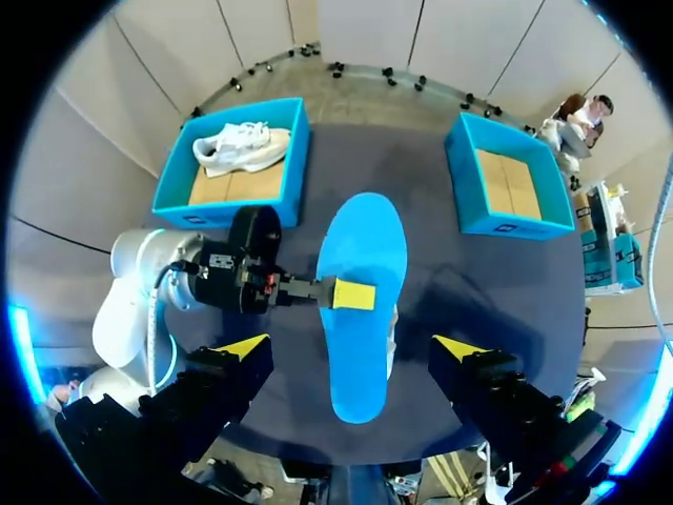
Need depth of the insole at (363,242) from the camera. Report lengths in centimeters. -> roughly 22.1 centimeters
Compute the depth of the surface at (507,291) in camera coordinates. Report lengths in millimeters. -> roughly 498 millimeters
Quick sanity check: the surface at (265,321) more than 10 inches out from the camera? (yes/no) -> yes
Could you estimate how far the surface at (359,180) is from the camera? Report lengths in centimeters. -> roughly 53.9 centimeters
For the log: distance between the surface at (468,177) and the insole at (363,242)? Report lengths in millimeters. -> roughly 400 millimeters
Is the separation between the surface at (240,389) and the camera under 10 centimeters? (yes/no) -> yes
